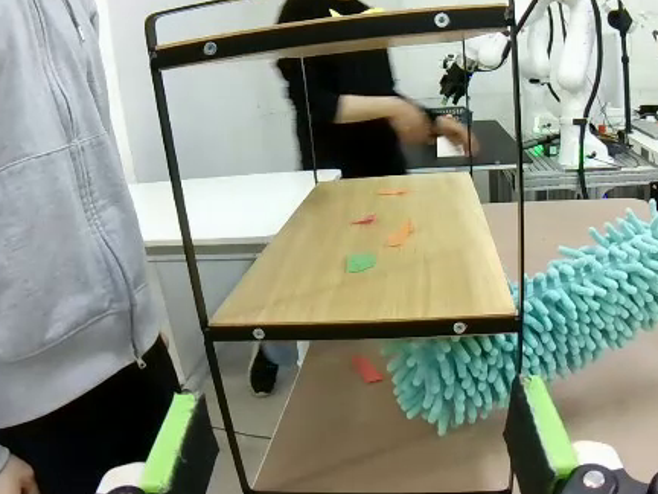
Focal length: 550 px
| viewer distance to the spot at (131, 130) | 190.1 centimetres |
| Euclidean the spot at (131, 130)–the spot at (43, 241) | 154.8 centimetres |
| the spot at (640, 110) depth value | 250.0 centimetres |
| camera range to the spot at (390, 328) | 33.2 centimetres |
